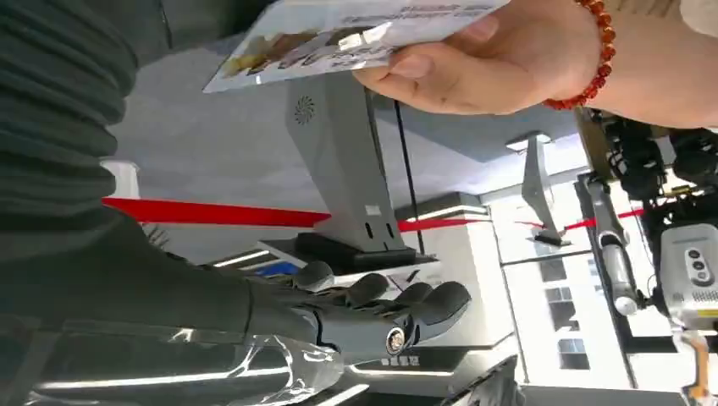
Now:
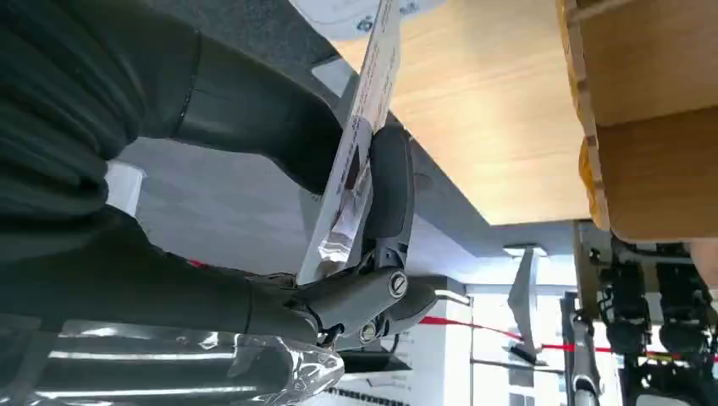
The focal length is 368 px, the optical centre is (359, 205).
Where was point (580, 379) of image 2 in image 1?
[604, 235]
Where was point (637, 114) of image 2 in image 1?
out of view
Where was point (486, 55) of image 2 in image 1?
out of view
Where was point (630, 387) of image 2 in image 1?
[653, 229]
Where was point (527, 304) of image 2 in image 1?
[542, 193]
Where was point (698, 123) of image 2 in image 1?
out of view
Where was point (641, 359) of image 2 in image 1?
[660, 200]
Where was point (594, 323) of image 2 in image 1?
[609, 183]
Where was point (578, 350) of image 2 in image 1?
[597, 211]
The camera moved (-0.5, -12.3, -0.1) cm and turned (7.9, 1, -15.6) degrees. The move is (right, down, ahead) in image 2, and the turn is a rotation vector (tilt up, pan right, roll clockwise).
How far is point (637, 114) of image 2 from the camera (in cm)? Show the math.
Same point in image 1: out of view, so can't triangulate
Depth by eye ≈ 17.9 cm
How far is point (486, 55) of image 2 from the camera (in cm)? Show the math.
Same point in image 1: out of view, so can't triangulate
Depth by eye ≈ 25.4 cm
